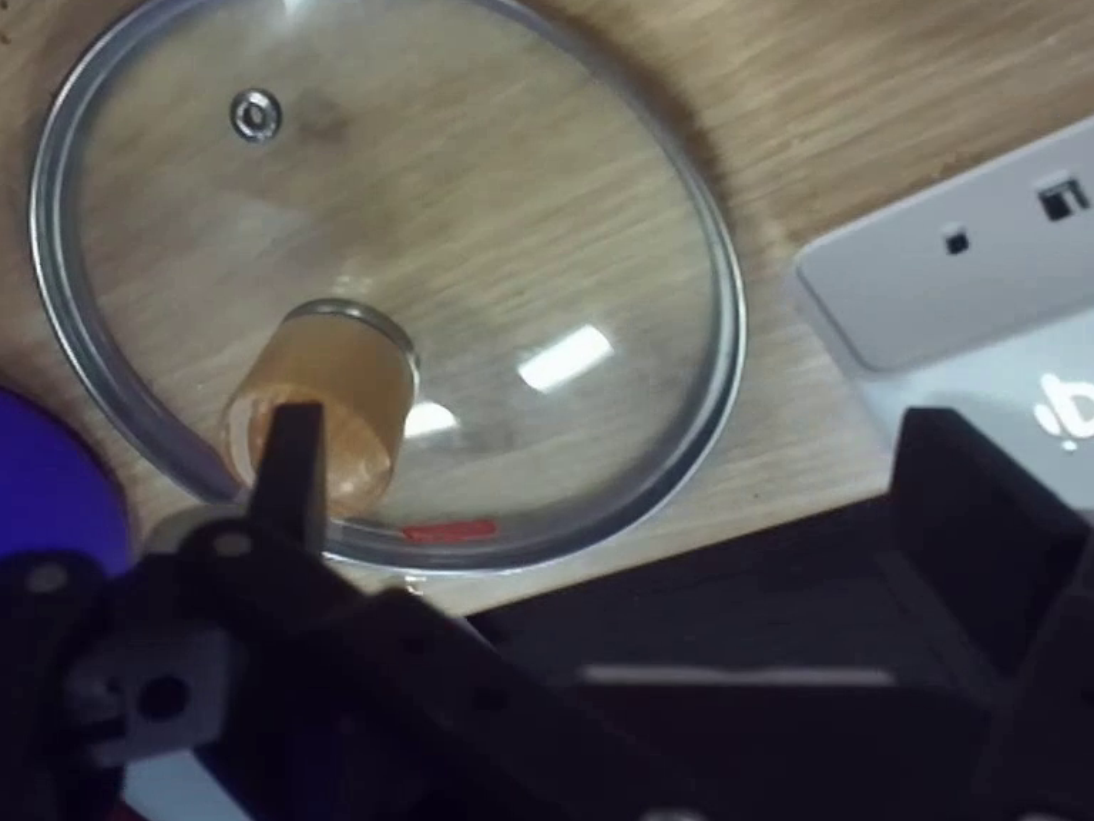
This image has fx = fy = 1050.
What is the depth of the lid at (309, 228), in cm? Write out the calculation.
Physical span ≈ 16.8 cm
Edges: (49, 115), (730, 410)
Span in the image = √((730 − 49)² + (410 − 115)²) = 742 px
Distance = focal length × physical span ÷ span in the image = 1050 × 16.8 ÷ 742 = 23.8 cm
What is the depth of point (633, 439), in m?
0.25
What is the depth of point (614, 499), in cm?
26.4
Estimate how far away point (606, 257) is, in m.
0.23
